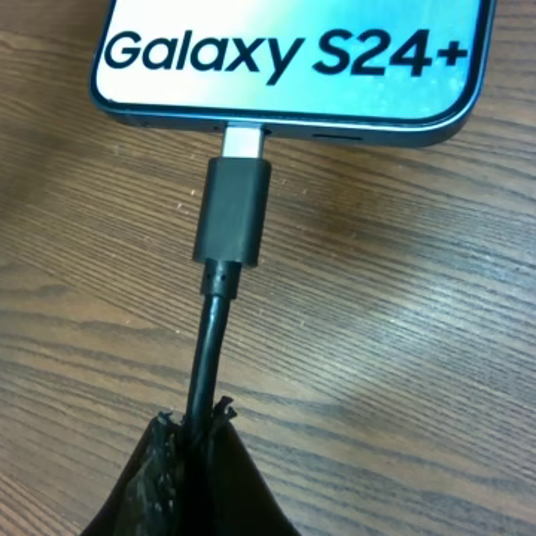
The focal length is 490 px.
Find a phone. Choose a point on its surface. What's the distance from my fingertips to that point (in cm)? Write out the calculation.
Where the fingertips would meet: at (203, 443), depth ≈ 9.5 cm
Phone: at (325, 69), depth ≈ 8.6 cm
Ahead = object depth - fingertip depth = 8.6 - 9.5 = -0.9 cm
Right of the fingertips ≈ 2.2 cm
Down from the fingertips ≈ -7.0 cm
Distance = sqrt(ahead^2 + right^2 + down^2) = sqrt((-0.9)^2 + 2.2^2 + (-7.0)^2) = 7.4 cm
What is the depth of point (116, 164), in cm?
30.9
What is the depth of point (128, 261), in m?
0.291
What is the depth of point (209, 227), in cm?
9.1
